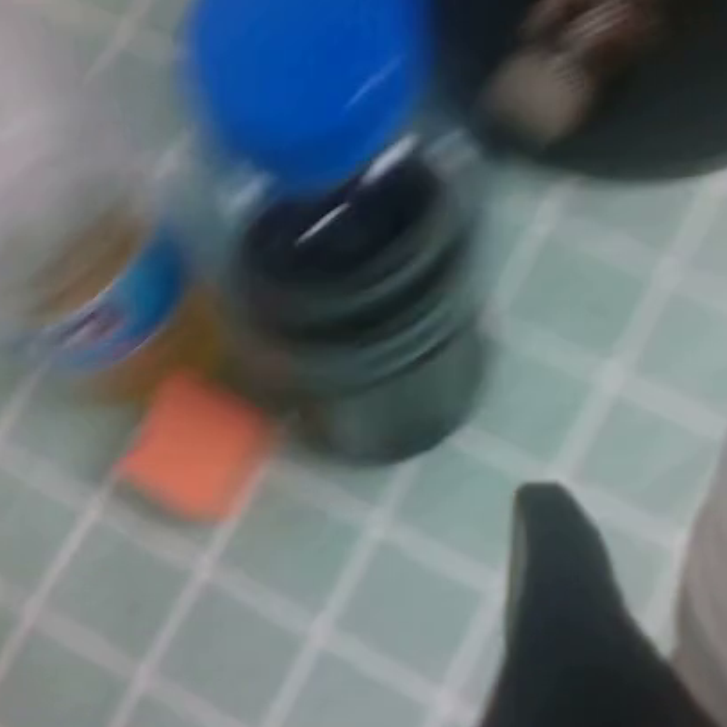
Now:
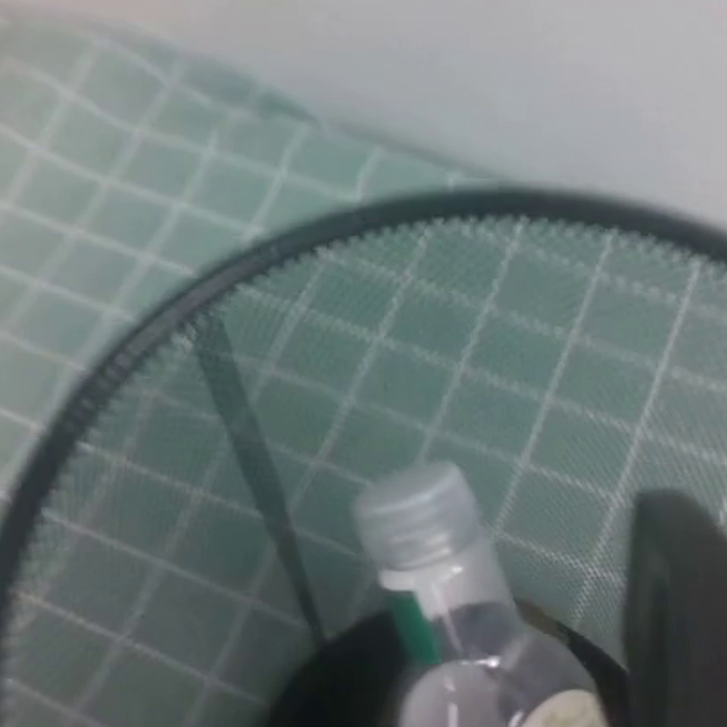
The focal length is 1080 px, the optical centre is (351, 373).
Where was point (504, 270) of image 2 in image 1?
out of view
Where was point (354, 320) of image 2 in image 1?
out of view
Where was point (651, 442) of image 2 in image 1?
out of view
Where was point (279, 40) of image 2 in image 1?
out of view
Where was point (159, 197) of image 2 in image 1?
out of view
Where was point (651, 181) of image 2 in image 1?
out of view
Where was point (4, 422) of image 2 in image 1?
out of view
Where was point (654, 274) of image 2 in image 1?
out of view
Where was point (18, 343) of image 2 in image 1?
out of view
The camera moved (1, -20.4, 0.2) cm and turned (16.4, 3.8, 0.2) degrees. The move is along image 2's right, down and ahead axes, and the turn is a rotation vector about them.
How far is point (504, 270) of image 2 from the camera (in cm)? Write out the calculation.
Same point in image 1: out of view, so can't triangulate
Depth by eye ≈ 63.6 cm
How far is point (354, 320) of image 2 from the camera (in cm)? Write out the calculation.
Same point in image 1: out of view, so can't triangulate
Depth by eye ≈ 62.7 cm
